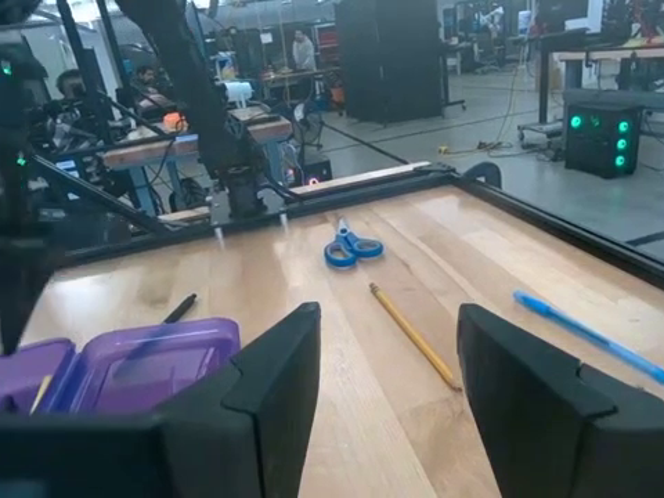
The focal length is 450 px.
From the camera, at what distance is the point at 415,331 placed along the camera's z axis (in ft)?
1.318

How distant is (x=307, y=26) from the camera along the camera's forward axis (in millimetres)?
3815

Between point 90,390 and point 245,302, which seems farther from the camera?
point 245,302

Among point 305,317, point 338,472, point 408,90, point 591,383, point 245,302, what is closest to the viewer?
point 591,383

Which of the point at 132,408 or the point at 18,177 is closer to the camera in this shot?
the point at 18,177

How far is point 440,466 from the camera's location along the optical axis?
27.0cm

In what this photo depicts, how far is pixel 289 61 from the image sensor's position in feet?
12.631

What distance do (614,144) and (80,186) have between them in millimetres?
2747

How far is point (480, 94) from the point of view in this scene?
420.7cm

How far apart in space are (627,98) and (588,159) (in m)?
0.385

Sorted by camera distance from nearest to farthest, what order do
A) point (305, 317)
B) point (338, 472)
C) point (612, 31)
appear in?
point (305, 317)
point (338, 472)
point (612, 31)

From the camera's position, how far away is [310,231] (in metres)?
0.669

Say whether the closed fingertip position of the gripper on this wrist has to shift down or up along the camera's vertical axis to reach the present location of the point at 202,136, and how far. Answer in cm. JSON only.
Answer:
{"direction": "up", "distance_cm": 17.6}

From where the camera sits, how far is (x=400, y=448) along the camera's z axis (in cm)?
28.9

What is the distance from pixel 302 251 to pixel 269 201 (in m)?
0.163

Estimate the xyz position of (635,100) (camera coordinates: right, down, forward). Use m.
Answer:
(1.718, -0.841, 2.456)

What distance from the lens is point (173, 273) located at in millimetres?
600

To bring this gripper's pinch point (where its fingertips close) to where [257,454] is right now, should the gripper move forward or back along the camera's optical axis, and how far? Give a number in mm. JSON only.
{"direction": "back", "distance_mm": 52}

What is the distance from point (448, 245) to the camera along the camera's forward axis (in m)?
0.556

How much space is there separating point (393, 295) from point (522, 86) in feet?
13.668

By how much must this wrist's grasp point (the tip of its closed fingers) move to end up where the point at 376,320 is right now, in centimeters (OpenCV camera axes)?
(2.8, 5.0, 32.4)

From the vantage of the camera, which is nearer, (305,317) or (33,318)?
(305,317)

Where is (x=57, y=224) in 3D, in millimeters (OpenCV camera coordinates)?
(-189, -17, 317)

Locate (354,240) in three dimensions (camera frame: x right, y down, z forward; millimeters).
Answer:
(30, -12, 582)

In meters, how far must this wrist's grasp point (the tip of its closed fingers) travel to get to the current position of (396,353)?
0.292

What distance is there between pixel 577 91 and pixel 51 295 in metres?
3.127

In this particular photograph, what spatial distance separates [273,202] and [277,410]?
682 mm
